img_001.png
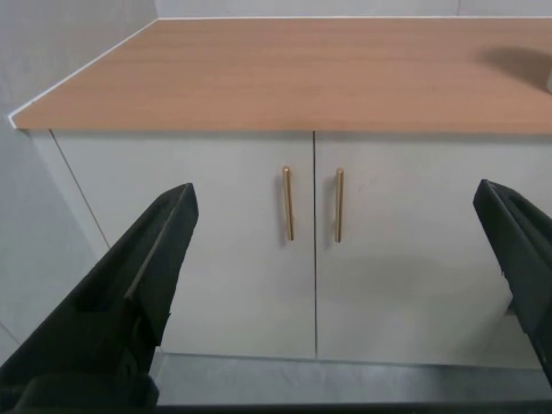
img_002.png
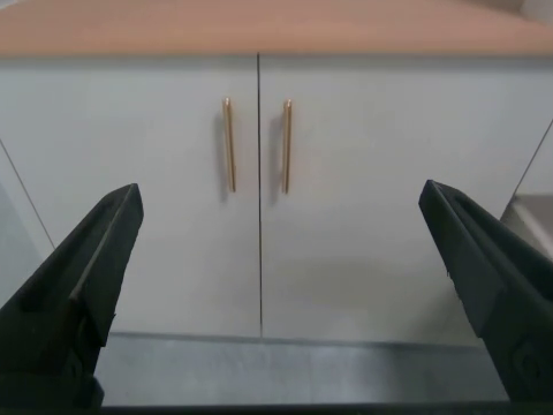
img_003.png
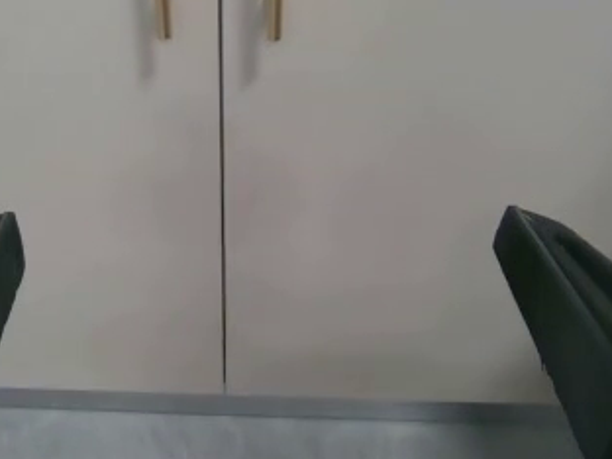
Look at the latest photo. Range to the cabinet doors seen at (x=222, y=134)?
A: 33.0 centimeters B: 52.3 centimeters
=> B
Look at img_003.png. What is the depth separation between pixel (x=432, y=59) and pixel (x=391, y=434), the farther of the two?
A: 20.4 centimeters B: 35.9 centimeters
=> B
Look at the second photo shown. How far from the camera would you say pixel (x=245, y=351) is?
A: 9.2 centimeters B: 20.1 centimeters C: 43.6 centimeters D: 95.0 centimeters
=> D
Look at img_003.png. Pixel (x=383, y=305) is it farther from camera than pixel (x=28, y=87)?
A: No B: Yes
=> B
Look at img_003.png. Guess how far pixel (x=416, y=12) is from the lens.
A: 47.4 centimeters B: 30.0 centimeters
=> A
